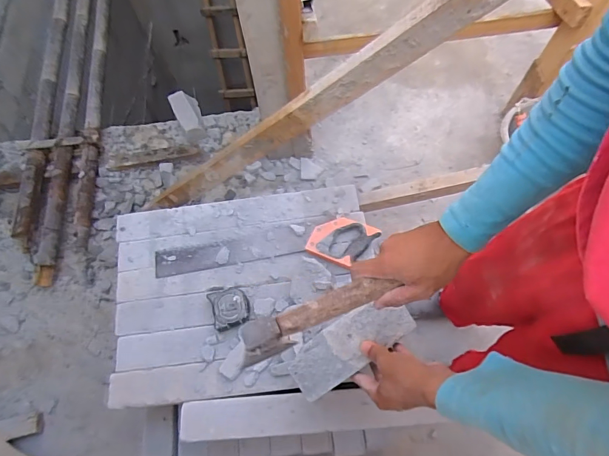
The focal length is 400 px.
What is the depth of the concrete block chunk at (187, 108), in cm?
153.4
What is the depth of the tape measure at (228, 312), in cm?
85.5
